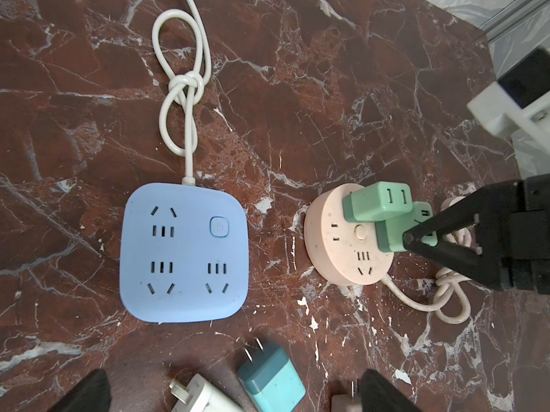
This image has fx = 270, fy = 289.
- In standard image coordinates, where y grows downward, which of the blue socket block at pixel (x=184, y=253) or the teal charger has the larger y value?
- the teal charger
- If the arm picks up objects in order from the right of the image to the left, which does it grab first, the teal charger or the blue socket block at pixel (x=184, y=253)?
- the teal charger
- In this photo, which edge of the blue socket block at pixel (x=184, y=253) faces toward the teal charger: right or left?
- right
